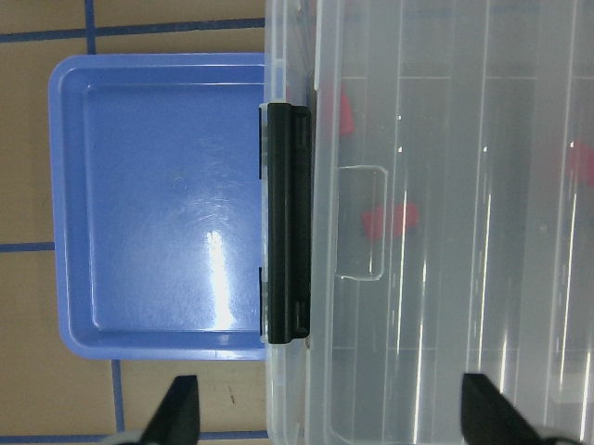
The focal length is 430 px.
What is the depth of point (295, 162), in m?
0.32
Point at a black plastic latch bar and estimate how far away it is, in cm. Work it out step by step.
Location: (290, 152)
Edge pixels: (287, 104), (287, 342)
Size in pixels = 342 - 104 = 238 px
Real size: about 17.6 cm
Distance from the camera = focal length * real size / size in pixels = 430 * 17.6 / 238 = 31.8 cm
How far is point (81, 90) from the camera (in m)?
0.48
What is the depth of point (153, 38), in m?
0.48
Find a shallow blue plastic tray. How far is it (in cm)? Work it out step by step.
Location: (153, 132)
Edge pixels: (156, 55), (156, 358)
Size in pixels = 358 - 55 = 303 px
Real size: about 33.2 cm
Distance from the camera = focal length * real size / size in pixels = 430 * 33.2 / 303 = 47.1 cm
